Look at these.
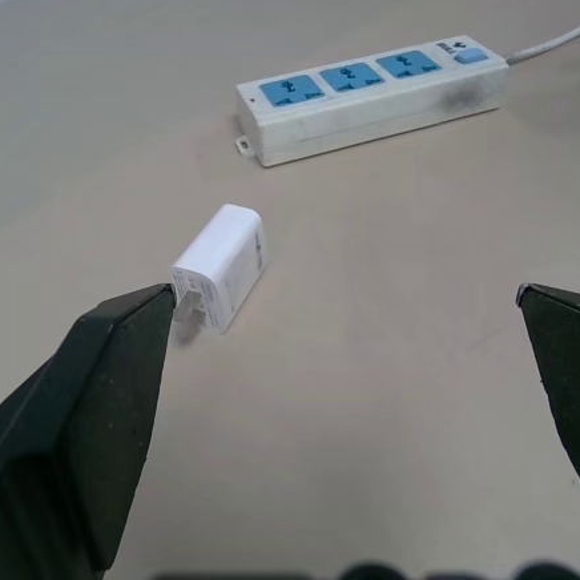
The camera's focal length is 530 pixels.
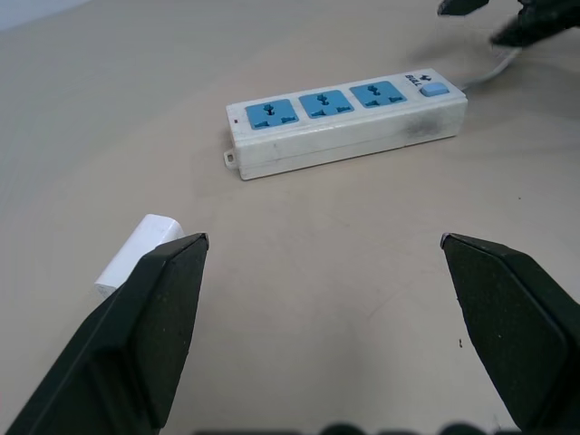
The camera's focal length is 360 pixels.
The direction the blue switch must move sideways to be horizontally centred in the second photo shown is left.
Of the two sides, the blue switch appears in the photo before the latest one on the right.
